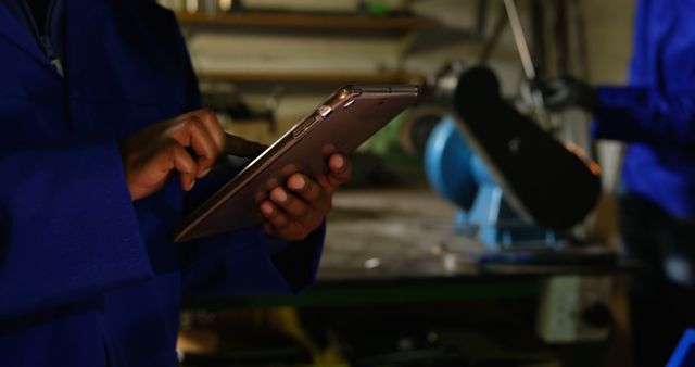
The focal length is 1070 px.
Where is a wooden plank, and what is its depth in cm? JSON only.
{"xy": [310, 21], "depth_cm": 337.1}
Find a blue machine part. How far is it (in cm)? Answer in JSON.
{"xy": [477, 193], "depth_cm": 192.1}
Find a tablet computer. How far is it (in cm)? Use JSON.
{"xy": [299, 156], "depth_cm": 106.1}
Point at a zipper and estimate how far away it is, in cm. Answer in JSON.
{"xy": [52, 55], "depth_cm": 108.4}
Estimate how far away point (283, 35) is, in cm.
364.0
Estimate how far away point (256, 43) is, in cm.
362.1
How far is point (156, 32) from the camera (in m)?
1.212
